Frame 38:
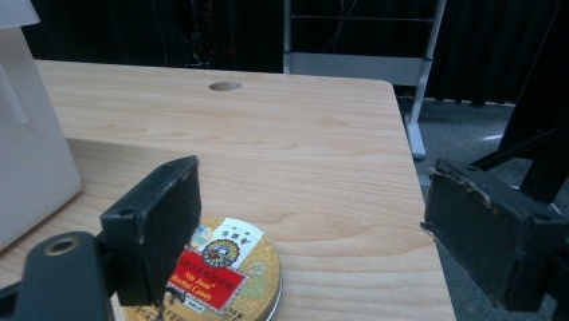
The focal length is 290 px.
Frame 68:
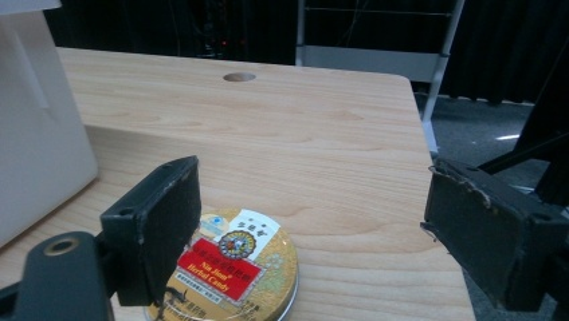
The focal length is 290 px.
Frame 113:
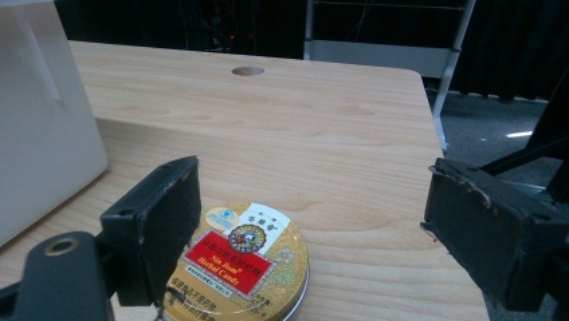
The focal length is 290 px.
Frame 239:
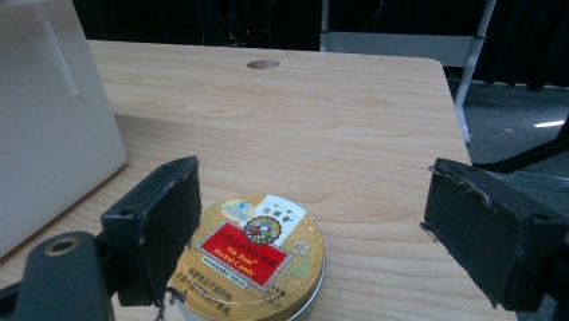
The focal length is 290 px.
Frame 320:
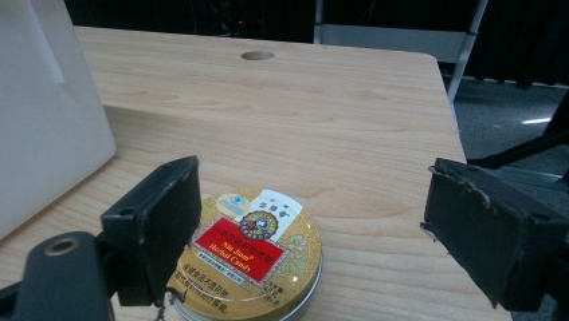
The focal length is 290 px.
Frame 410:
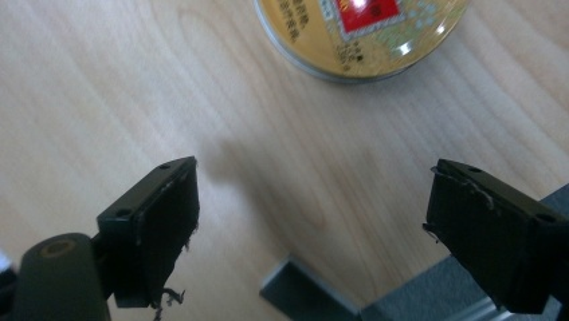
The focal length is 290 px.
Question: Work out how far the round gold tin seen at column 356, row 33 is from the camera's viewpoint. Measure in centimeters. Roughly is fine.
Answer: 9 cm

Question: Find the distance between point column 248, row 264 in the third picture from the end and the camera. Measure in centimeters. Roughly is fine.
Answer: 13 cm

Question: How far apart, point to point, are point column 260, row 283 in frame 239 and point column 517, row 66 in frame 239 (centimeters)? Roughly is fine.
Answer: 203 cm

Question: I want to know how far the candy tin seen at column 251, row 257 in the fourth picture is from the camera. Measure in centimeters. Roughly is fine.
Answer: 13 cm

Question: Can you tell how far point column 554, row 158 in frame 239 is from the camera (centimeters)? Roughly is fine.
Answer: 118 cm

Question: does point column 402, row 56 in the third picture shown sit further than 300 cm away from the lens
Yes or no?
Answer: No

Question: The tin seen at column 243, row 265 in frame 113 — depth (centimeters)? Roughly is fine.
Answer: 13 cm

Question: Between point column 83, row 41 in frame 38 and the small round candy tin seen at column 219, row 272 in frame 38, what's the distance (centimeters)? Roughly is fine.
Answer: 208 cm

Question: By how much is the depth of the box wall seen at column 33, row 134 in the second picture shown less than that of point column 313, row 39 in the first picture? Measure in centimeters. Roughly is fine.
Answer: 148 cm

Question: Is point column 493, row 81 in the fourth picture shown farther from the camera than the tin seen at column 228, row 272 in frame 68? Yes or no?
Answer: Yes

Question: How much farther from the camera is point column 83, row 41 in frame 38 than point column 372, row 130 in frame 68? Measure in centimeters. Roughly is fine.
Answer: 140 cm

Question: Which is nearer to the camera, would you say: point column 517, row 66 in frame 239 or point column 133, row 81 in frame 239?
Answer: Point column 133, row 81 in frame 239

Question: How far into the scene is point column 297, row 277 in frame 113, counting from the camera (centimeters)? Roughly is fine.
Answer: 12 cm

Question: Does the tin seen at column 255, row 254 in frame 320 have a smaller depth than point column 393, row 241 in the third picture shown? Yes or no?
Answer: Yes

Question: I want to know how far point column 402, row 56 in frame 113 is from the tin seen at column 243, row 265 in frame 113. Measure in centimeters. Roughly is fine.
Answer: 139 cm

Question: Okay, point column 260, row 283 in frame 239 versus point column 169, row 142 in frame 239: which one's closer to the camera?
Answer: Point column 260, row 283 in frame 239

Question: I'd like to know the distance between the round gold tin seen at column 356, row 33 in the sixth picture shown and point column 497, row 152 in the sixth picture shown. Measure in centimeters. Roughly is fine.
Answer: 8 cm

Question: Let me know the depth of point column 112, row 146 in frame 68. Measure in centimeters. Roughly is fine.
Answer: 26 cm

